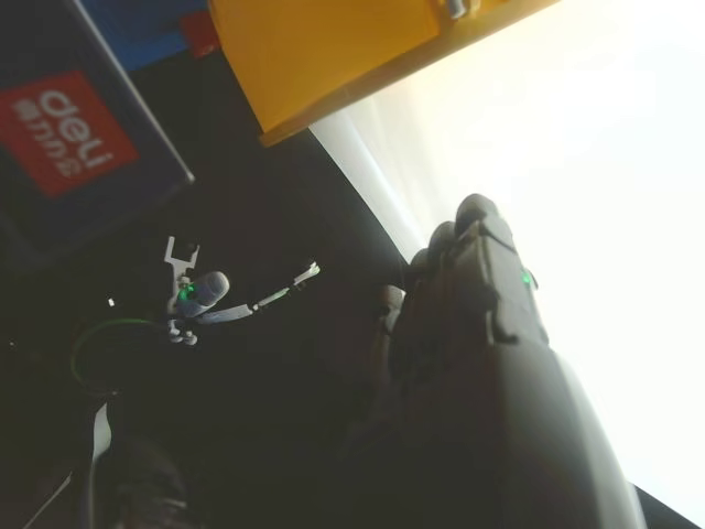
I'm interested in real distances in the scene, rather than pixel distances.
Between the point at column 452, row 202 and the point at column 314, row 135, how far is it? 227 mm
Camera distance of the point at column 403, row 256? 591 mm
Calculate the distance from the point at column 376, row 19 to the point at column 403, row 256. 416 mm
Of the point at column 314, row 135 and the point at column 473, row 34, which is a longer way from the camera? the point at column 314, row 135
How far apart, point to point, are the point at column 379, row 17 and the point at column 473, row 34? 50 mm
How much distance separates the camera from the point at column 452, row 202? 494 mm
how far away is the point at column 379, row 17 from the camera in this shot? 188 mm
